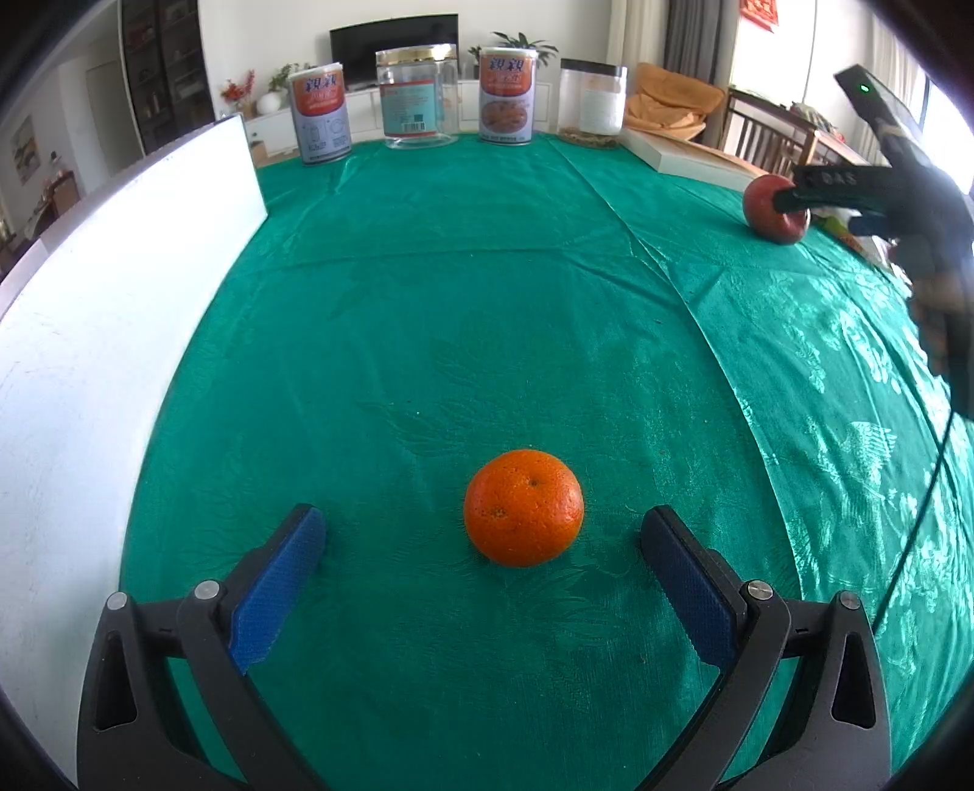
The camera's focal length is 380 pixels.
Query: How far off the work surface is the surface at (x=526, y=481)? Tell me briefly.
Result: It's 2.4 cm up.
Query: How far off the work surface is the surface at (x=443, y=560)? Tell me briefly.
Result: Its height is 0.0 cm.
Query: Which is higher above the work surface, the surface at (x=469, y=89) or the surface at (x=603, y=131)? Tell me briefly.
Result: It's the surface at (x=469, y=89).
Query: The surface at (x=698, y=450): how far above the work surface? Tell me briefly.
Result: Its height is 0.0 cm.
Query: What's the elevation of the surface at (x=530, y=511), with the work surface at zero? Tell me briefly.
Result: Its height is 2.4 cm.
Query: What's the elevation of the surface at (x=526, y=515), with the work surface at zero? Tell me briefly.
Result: It's 2.4 cm up.
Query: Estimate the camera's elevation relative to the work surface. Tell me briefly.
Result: The camera is at 11.4 cm.
